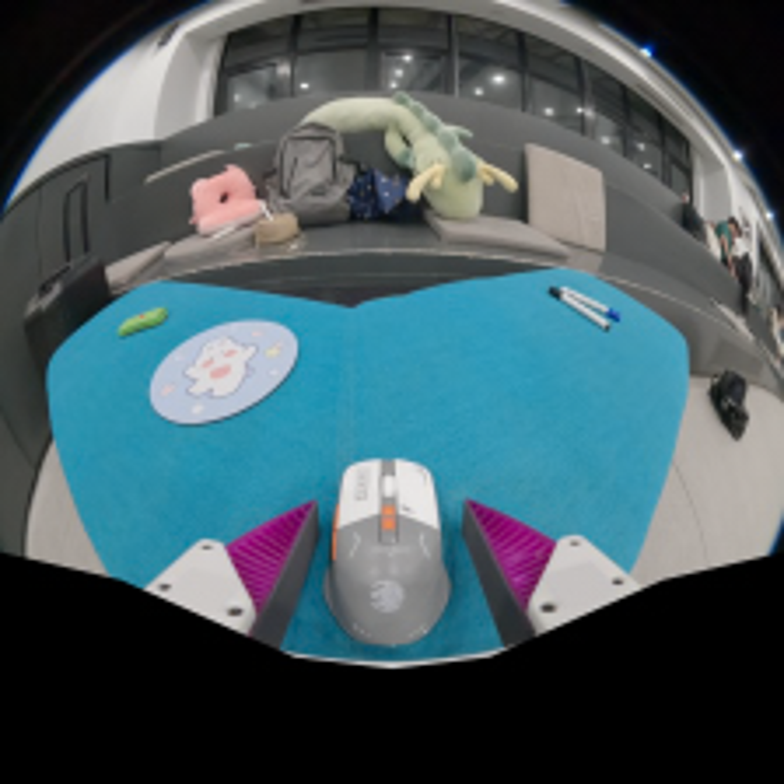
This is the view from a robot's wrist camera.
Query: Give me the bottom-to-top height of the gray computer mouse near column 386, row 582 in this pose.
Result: approx. 1.7 in
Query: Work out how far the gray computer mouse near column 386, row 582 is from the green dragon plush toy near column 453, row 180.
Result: approx. 41.4 in
